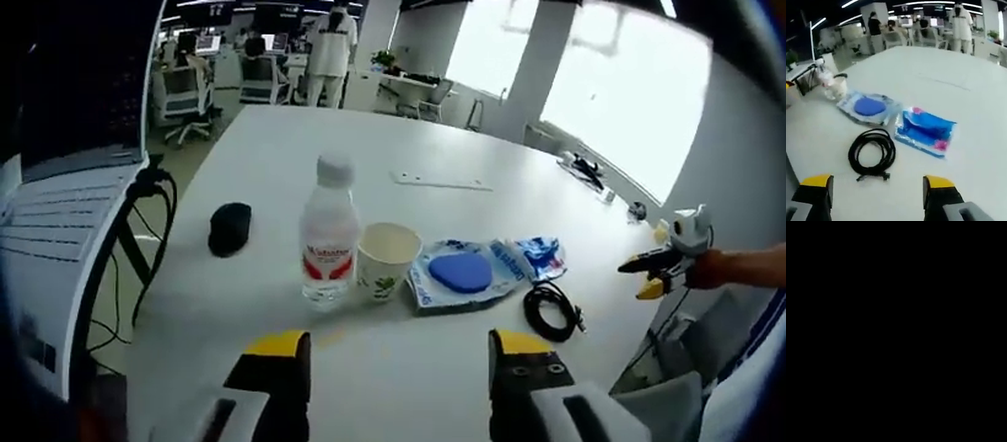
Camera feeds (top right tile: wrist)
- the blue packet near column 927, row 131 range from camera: 1 ft.
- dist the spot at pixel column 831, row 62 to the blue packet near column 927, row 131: 7 ft.
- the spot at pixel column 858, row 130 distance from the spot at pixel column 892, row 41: 9 ft.
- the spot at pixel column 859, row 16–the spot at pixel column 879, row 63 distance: 15 ft.
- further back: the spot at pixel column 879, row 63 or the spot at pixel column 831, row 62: The spot at pixel column 831, row 62.
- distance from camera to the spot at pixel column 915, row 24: 9 ft.
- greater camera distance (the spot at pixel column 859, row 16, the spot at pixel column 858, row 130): The spot at pixel column 859, row 16.
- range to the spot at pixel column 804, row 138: 1 ft.
